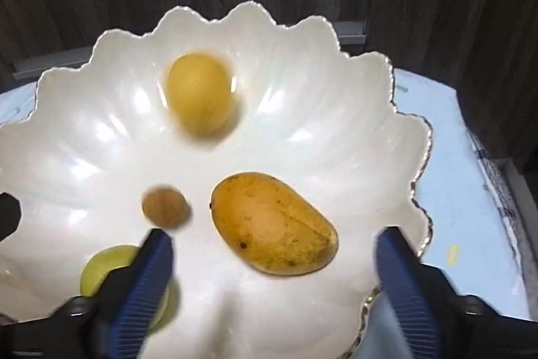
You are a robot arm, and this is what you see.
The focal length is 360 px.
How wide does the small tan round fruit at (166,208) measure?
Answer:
Around 3 cm.
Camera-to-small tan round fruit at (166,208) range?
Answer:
Around 22 cm.
